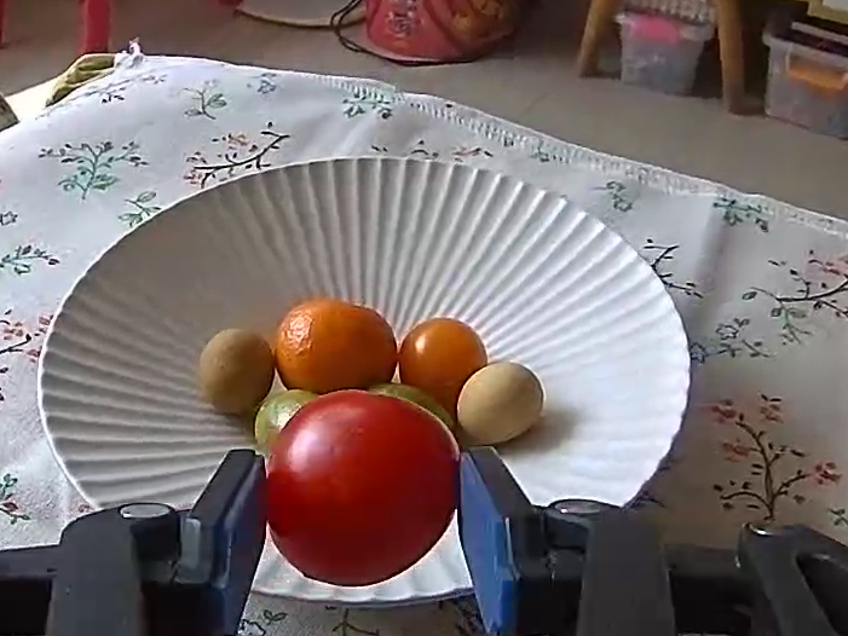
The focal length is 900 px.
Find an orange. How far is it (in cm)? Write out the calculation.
Pixel: (329, 342)
Edge pixels: (273, 351), (394, 337)
Apparent span = sqrt((394 - 273)^2 + (351 - 337)^2) = 122 px
True span: about 3.9 cm
Distance from the camera = focal length * true span / apparent span = 900 * 3.9 / 122 = 28.8 cm
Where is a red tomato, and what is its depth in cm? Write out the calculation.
Pixel: (363, 489)
Edge pixels: (361, 392), (361, 584)
Apparent span = 584 - 392 = 192 px
True span: about 3.1 cm
Distance from the camera = focal length * true span / apparent span = 900 * 3.1 / 192 = 14.5 cm
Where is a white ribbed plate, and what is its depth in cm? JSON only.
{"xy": [410, 238], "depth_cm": 35.1}
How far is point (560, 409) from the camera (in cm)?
28.1
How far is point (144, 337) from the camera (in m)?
0.308
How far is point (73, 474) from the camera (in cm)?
23.9
